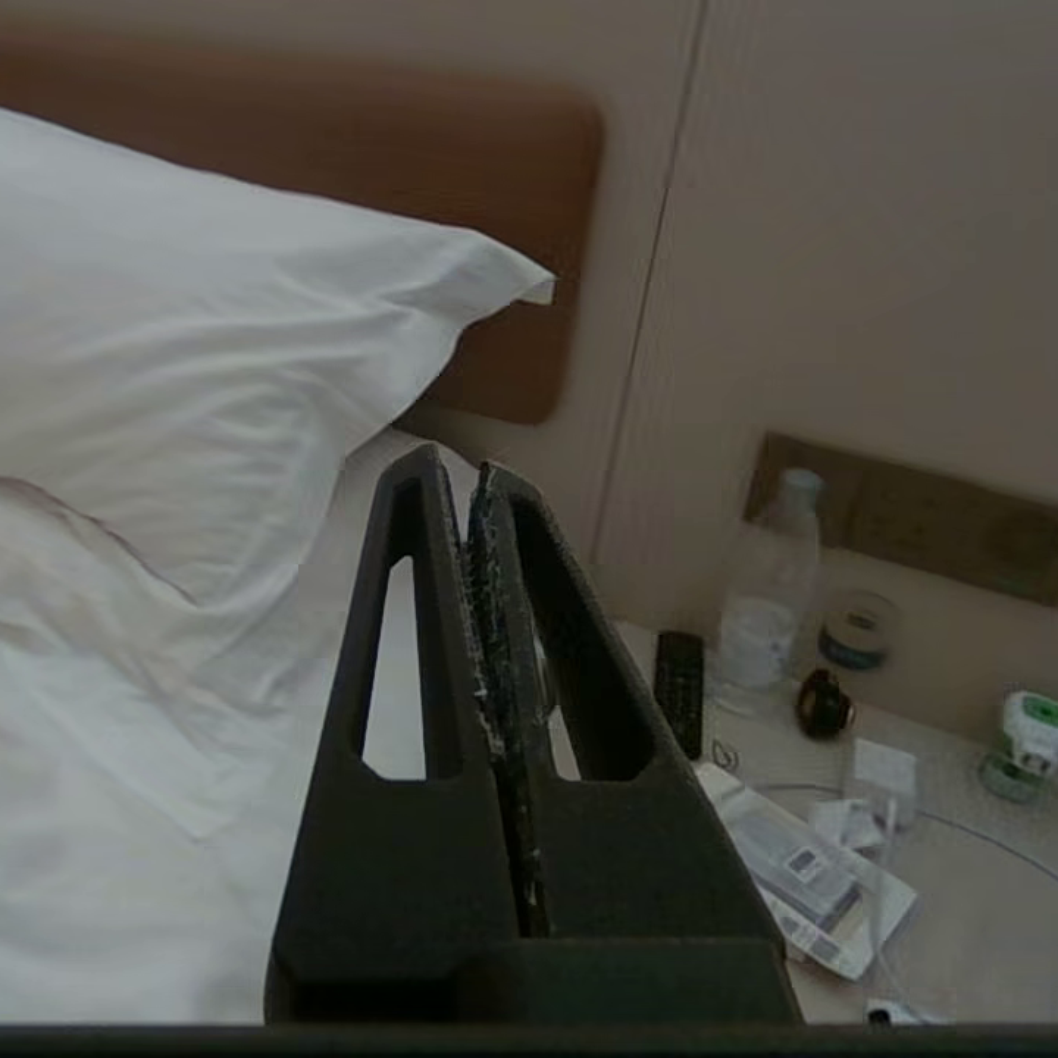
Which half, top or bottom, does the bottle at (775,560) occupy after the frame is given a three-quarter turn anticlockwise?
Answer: bottom
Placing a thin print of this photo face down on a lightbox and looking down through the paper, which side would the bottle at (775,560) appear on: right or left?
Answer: left
